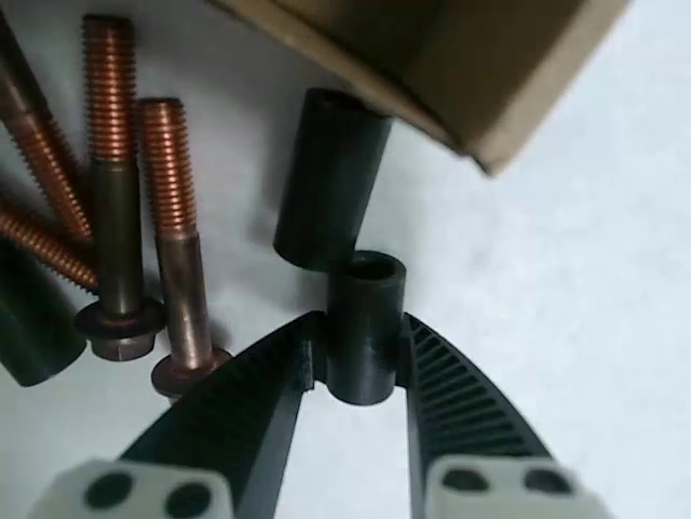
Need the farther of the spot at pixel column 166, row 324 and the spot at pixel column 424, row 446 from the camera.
The spot at pixel column 166, row 324.
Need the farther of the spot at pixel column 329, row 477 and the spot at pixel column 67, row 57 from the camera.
The spot at pixel column 329, row 477.
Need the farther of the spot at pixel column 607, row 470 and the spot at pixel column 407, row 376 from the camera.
The spot at pixel column 607, row 470.
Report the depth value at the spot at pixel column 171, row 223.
0.108 meters.
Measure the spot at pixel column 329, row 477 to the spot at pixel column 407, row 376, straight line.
0.069 meters.
